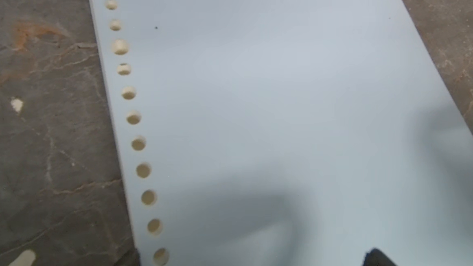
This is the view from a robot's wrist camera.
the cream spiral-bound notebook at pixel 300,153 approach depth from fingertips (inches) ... 1.8
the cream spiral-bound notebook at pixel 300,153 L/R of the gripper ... right
